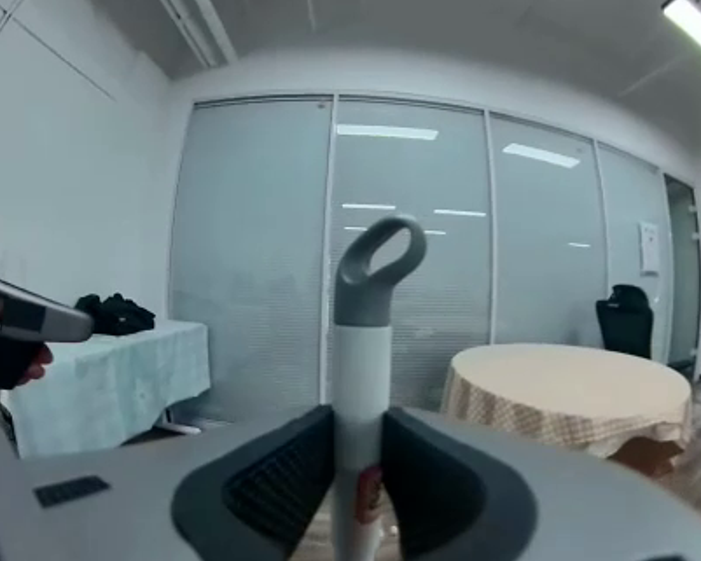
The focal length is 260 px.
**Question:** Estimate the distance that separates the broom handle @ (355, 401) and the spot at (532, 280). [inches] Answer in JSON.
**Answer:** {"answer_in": 75.5}

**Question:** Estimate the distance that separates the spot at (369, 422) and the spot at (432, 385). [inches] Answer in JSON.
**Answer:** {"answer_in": 66.5}

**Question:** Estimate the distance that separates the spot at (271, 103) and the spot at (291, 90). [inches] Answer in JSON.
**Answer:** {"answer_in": 6.5}

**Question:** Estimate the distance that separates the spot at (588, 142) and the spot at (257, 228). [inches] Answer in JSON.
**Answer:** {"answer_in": 105.4}

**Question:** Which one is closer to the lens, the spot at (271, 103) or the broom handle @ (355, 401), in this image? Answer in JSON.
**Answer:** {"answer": "broom handle @ (355, 401)"}

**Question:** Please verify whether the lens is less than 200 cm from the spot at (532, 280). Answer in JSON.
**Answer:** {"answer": true}

